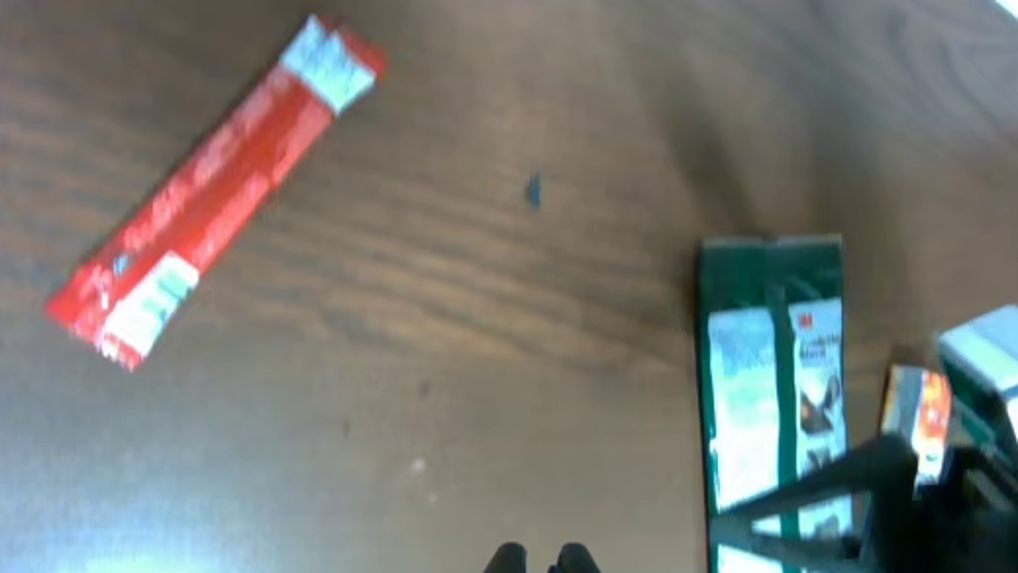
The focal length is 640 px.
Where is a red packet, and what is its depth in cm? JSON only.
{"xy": [118, 301], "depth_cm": 22.8}
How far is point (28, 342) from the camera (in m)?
0.215
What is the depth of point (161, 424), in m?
0.237
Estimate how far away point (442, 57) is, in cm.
28.8
